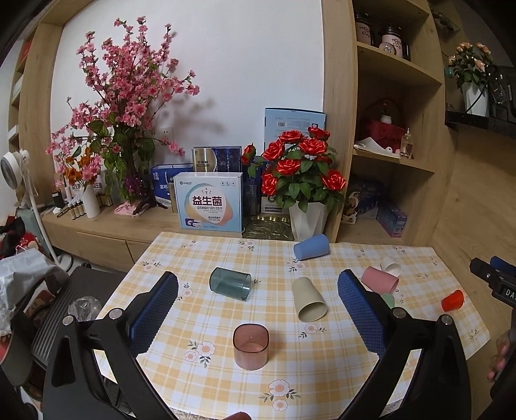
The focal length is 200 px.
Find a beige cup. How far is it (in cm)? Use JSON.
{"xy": [309, 302], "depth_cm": 39.1}
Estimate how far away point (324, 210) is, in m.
0.678
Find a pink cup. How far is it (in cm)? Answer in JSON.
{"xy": [380, 282], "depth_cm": 45.0}
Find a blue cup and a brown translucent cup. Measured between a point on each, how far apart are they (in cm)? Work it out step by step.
Blue cup: pixel (314, 247), depth ≈ 61.4 cm
Brown translucent cup: pixel (250, 337), depth ≈ 35.1 cm
Gap across the image ≈ 24.7 cm
Depth gap = 61.4 − 35.1 = 26.3 cm
Distance = √(gap across the image² + depth gap²) = √(24.7² + 26.3²) = 36.1 cm
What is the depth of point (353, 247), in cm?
69.2
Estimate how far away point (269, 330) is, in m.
0.397
